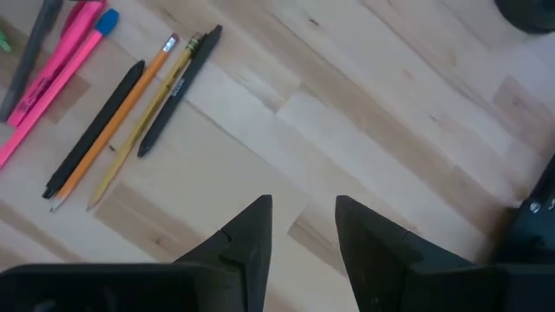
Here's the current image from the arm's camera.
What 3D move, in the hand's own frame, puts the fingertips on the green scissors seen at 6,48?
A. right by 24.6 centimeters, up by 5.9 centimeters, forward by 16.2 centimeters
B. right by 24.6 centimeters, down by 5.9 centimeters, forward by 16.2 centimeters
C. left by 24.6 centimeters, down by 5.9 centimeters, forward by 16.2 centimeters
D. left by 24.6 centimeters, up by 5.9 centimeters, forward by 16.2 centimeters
D

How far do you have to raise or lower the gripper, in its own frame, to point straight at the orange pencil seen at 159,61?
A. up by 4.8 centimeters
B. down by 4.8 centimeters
A

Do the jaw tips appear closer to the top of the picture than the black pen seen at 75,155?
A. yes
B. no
B

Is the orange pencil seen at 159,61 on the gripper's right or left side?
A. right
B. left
B

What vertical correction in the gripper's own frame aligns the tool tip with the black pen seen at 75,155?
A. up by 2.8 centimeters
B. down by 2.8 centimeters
B

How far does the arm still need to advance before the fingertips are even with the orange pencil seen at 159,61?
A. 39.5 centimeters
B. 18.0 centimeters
B

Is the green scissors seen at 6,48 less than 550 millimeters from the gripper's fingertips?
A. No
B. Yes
B

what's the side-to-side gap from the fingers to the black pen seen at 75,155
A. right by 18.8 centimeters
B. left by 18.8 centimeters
B

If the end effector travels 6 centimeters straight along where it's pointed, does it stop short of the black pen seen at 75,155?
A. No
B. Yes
B

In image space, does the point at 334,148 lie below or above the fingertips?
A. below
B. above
B

